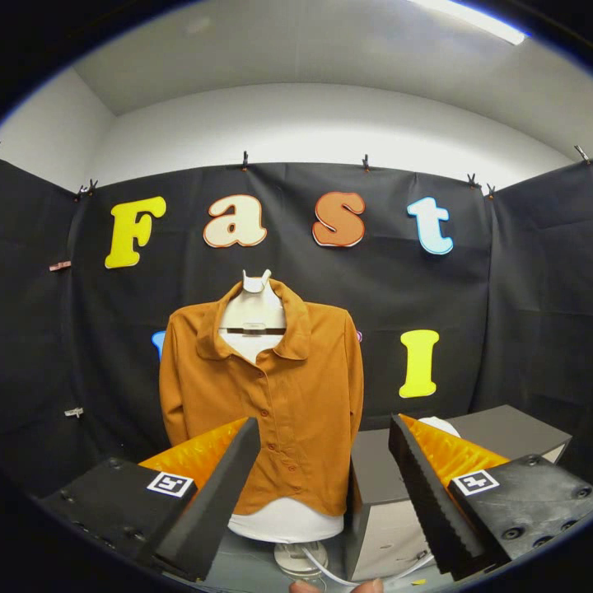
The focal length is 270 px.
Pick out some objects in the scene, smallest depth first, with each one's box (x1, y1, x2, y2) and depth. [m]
orange button-up shirt: [160, 279, 364, 516]; 0.521 m
yellow letter: [105, 196, 166, 268]; 0.845 m
yellow letter: [203, 194, 267, 248]; 0.924 m
black curtain: [72, 163, 491, 459]; 1.006 m
yellow letter: [399, 329, 439, 398]; 1.015 m

